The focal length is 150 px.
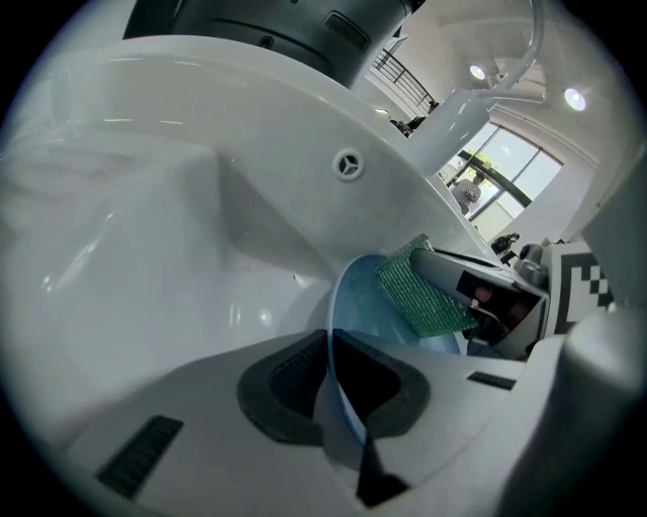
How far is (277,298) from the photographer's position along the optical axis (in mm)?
141

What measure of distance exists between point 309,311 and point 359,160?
15.5 centimetres

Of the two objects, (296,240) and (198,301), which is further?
(296,240)

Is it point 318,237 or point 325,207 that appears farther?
point 318,237

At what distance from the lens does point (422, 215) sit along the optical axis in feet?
0.569

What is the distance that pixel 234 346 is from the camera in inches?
3.97

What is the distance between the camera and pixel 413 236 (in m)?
0.195

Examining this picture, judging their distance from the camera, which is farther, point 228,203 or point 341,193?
point 341,193

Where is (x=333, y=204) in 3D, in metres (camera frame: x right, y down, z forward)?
(0.006, -0.049, 0.139)

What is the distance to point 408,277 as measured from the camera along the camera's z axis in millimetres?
159

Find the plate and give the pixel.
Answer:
[369,303]

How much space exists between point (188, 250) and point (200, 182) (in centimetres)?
4.7

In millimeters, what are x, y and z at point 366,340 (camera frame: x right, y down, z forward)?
(26, 55, 88)

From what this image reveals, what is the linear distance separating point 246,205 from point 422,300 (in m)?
0.207

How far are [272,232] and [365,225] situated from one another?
0.100 metres

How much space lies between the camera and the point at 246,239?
13.3cm

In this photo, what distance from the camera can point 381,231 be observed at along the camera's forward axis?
0.579ft

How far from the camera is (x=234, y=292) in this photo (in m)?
0.117

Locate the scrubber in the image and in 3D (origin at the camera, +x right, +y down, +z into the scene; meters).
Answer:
(425, 297), at (0.114, 0.048, 0.154)
